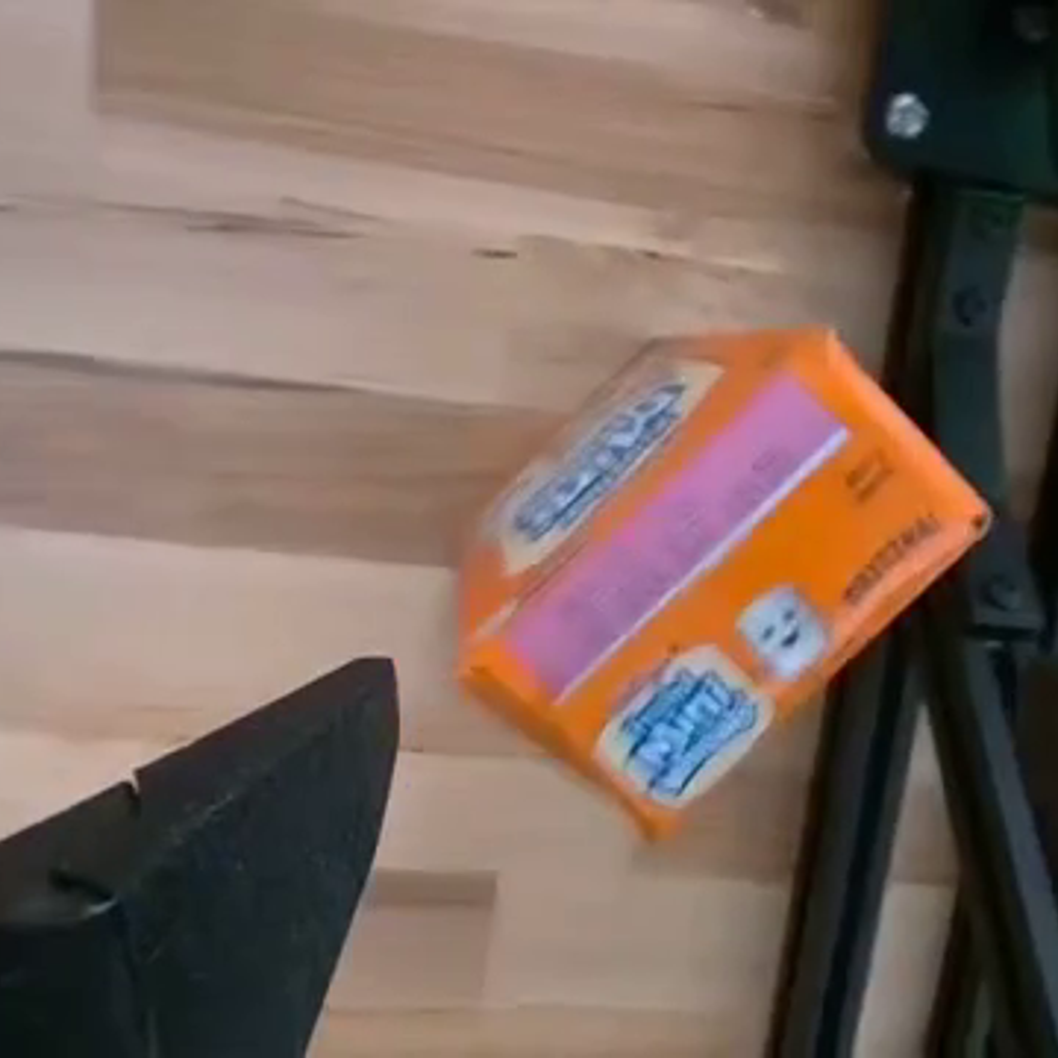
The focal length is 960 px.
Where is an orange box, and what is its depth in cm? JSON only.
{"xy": [739, 515], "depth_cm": 13.3}
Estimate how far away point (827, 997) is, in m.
0.28
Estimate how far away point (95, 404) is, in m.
0.23
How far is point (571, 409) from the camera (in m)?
0.25
